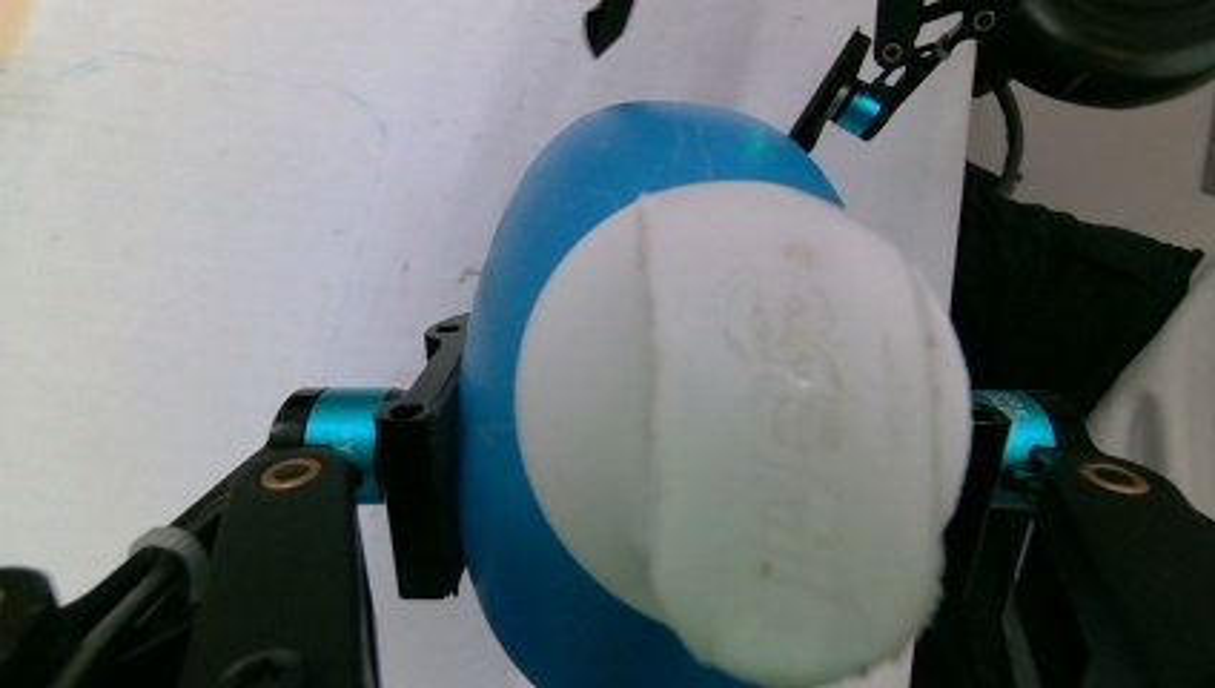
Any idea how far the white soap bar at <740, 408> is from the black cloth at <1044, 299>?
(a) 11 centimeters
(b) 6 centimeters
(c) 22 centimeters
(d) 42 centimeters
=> d
